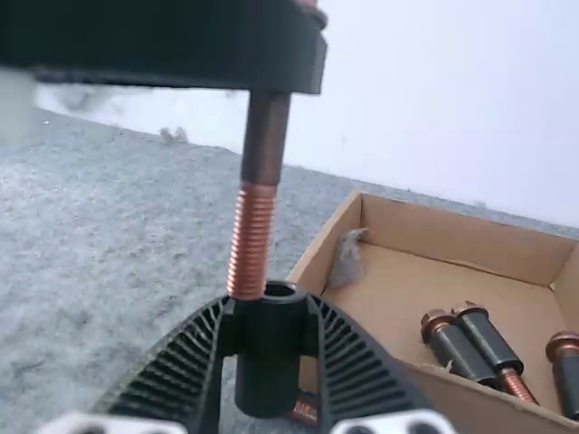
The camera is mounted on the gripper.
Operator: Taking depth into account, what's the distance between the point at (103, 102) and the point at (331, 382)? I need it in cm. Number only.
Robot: 60.0
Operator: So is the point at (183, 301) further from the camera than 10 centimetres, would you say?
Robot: yep
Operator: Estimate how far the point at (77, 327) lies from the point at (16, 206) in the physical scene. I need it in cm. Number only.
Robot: 18.9
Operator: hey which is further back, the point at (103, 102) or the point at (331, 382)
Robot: point at (103, 102)
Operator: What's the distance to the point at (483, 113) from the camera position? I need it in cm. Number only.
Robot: 39.2
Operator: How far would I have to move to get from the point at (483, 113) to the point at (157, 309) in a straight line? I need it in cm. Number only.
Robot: 34.0
